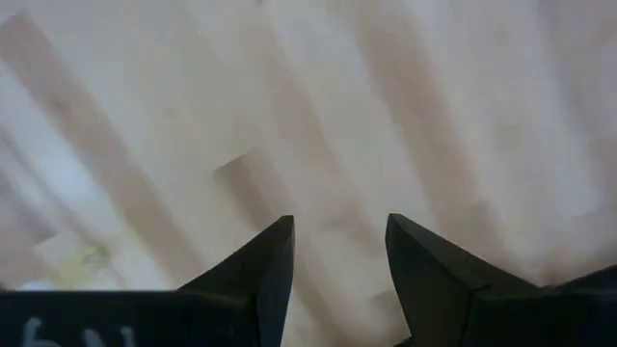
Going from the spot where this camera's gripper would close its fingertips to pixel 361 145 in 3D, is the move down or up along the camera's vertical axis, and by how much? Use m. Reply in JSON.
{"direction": "up", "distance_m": 0.041}

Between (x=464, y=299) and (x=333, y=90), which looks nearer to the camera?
(x=464, y=299)

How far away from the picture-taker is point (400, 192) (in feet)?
0.79

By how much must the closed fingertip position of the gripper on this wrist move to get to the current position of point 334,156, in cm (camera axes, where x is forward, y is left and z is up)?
(12.3, -0.5, 3.3)

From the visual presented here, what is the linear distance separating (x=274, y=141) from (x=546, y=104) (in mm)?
193

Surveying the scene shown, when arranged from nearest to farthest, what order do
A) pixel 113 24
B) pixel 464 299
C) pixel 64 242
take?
pixel 464 299 → pixel 113 24 → pixel 64 242

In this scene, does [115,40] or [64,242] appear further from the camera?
[64,242]

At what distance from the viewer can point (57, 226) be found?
25.5 cm

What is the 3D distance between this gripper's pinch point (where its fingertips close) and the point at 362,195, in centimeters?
13.5

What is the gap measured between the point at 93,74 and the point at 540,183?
33.5cm

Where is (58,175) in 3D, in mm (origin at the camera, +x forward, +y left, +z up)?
(242, 199, 0)

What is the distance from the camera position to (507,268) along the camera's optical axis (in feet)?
0.84

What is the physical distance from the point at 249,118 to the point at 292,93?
3.6 cm

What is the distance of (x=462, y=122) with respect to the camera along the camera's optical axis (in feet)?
0.73

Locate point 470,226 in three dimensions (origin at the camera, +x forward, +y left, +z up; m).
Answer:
(0.247, -0.125, -0.040)

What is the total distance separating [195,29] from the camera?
0.681 ft

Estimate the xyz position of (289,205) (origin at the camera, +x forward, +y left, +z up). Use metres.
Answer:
(0.245, 0.018, -0.023)

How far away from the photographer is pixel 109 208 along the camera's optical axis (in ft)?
0.82

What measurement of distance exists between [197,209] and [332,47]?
0.520 ft

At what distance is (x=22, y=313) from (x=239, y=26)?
0.21m

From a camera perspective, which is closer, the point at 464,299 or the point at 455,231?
the point at 464,299

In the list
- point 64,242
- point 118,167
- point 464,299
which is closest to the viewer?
point 464,299

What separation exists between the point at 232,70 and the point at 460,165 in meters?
0.18

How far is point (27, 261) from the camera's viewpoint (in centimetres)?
26.6

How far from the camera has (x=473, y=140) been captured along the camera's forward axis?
0.23 meters

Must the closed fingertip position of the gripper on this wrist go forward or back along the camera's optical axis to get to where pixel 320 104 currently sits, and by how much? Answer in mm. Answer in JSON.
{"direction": "forward", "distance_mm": 112}

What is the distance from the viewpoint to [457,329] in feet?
0.21
